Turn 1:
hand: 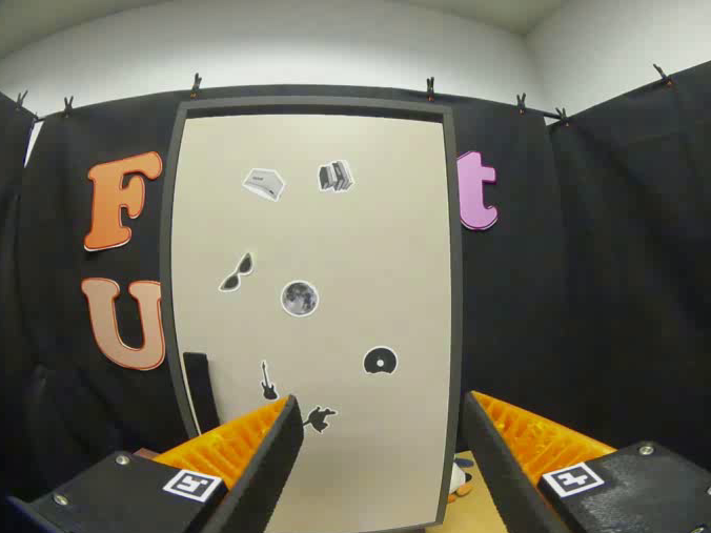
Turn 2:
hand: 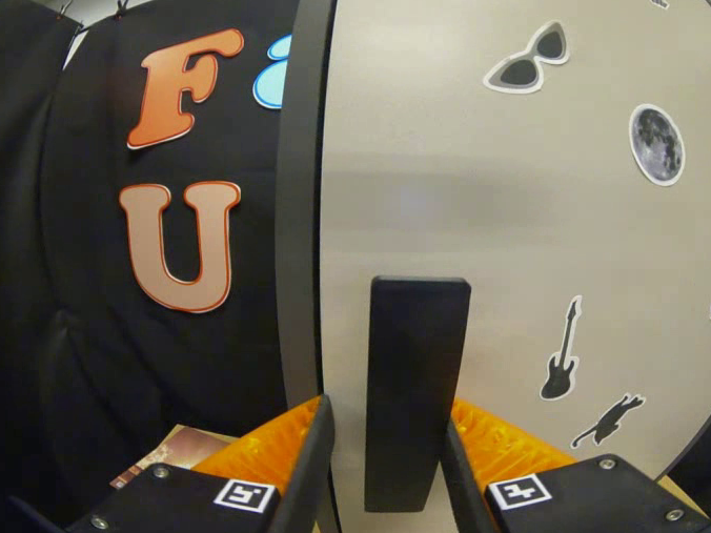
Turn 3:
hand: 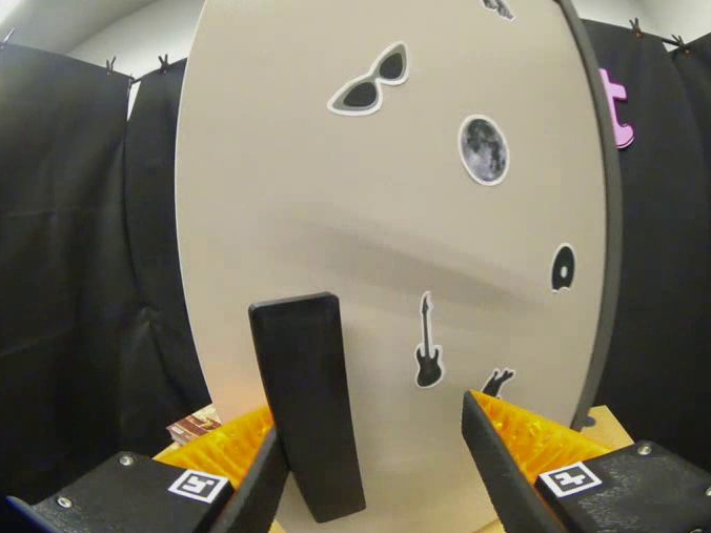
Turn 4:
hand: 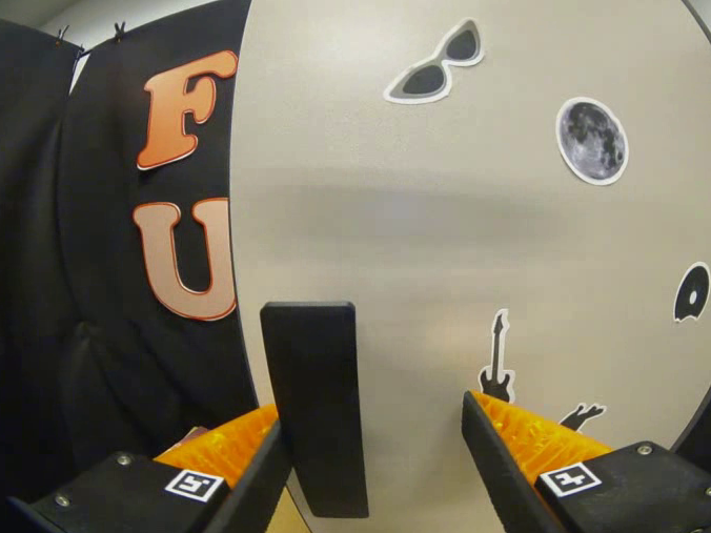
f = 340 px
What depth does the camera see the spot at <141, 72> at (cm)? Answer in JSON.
{"answer_cm": 66.1}
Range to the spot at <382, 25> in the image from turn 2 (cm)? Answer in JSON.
{"answer_cm": 10.8}
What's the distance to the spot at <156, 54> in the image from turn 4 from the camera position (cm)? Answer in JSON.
{"answer_cm": 65.5}
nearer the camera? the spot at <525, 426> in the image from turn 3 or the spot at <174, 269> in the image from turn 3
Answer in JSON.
{"answer": "spot at <525, 426> in the image from turn 3"}
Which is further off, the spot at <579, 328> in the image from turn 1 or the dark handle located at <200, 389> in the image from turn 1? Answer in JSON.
{"answer": "spot at <579, 328> in the image from turn 1"}
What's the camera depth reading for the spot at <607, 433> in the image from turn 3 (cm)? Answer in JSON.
{"answer_cm": 59.4}
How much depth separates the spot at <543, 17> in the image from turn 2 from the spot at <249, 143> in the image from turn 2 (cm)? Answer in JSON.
{"answer_cm": 47.4}
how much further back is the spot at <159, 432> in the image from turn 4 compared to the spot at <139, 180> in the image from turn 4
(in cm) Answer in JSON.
{"answer_cm": 10.5}
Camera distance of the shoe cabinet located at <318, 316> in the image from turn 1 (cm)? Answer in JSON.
{"answer_cm": 39.1}
